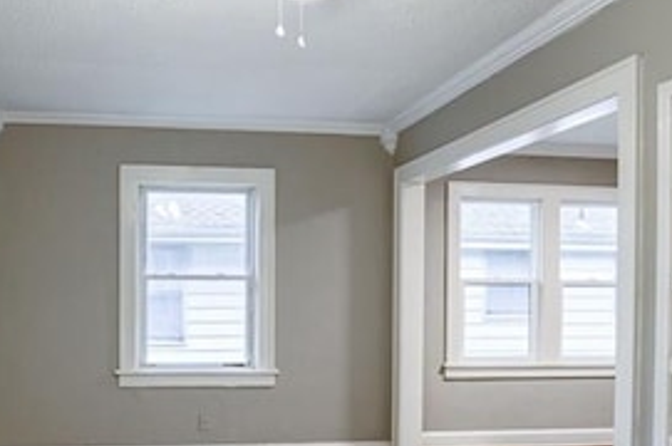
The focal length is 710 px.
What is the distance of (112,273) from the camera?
4.91 m

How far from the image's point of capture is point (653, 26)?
2856 mm

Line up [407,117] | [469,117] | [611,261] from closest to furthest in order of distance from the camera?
[469,117], [407,117], [611,261]

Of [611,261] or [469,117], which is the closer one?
[469,117]

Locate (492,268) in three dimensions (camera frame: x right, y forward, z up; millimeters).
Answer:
(1230, 5876, -396)

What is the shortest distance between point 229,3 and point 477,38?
1263mm

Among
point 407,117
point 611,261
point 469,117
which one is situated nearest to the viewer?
point 469,117

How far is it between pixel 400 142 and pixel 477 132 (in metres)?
1.31

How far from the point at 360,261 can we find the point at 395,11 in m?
2.45

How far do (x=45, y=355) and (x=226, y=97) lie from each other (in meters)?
2.20

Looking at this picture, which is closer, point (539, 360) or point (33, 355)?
point (33, 355)

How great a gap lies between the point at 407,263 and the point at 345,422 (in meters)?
1.27

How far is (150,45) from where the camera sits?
3.56 m

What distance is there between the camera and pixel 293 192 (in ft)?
17.3

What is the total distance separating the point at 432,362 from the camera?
5661 millimetres

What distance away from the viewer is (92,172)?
16.2 ft

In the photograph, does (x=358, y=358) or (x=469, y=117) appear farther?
(x=358, y=358)

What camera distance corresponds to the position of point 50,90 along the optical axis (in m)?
4.31

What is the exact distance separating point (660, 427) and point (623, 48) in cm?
146

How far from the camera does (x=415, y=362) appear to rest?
5.21m

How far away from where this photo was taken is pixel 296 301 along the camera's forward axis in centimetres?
522

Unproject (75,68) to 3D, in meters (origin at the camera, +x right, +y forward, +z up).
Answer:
(-1.45, 3.88, 0.85)

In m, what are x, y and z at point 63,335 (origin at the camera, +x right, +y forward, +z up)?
(-1.95, 4.79, -0.81)
